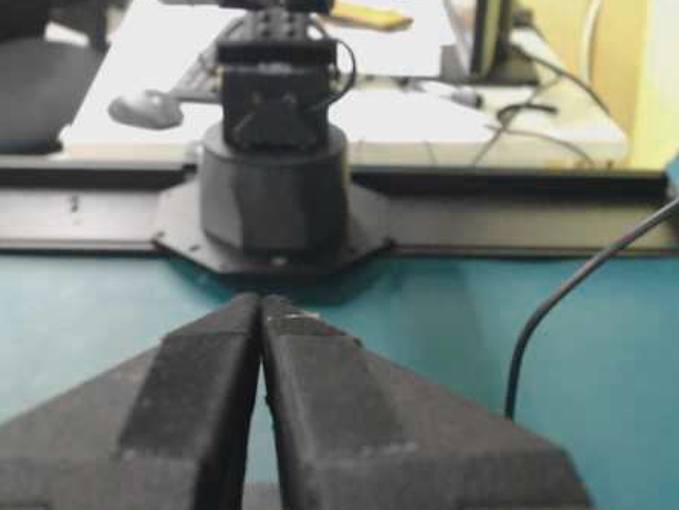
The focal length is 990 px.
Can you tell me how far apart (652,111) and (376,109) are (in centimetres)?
85.4

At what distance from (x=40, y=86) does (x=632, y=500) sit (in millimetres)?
1492

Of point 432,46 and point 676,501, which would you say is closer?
point 676,501

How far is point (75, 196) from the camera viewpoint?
2.703 ft

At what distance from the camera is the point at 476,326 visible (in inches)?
26.01

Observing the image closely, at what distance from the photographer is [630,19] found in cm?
186.7

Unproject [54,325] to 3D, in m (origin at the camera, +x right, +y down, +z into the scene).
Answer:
(-0.187, 0.046, 0.642)

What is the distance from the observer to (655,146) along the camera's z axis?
182.7cm

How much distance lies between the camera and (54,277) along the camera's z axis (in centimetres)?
69.9

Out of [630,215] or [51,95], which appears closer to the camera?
[630,215]

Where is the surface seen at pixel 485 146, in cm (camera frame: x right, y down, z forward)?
(15.5, -11.5, 107.5)

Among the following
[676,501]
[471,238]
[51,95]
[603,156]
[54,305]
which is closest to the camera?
[676,501]

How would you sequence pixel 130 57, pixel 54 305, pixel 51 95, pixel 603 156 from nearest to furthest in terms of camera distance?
pixel 54 305, pixel 603 156, pixel 130 57, pixel 51 95

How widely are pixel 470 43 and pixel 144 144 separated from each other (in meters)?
0.438

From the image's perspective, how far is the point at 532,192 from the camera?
85.9 centimetres

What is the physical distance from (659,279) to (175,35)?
851 millimetres

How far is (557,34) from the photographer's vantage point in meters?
1.891

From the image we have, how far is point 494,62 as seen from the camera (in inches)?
52.46

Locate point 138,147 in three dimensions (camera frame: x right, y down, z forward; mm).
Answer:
(-209, -111, 1029)

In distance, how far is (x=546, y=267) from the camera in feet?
2.432

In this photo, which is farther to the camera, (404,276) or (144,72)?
(144,72)

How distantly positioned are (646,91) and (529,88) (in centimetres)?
68.2

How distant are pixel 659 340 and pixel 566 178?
22.3cm
